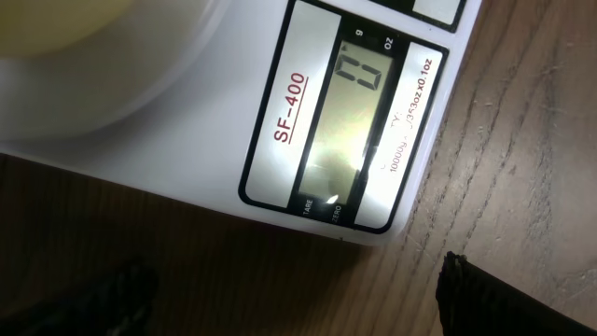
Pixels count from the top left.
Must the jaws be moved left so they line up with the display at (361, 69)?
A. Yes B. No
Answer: B
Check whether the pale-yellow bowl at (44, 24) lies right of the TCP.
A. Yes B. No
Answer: B
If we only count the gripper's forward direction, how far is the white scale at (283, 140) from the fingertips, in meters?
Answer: 0.023 meters.
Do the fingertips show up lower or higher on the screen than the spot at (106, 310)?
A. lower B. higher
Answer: B
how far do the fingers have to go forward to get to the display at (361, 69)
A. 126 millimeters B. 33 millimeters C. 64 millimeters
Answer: B
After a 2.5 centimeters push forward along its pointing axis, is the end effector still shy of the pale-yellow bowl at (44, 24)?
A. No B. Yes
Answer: A
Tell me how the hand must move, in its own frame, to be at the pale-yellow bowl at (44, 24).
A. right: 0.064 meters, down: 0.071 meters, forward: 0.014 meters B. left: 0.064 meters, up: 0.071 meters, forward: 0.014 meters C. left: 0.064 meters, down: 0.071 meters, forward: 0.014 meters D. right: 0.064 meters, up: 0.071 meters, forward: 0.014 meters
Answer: B
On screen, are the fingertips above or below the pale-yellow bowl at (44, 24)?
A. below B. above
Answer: A
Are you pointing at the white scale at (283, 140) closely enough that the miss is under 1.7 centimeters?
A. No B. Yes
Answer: A
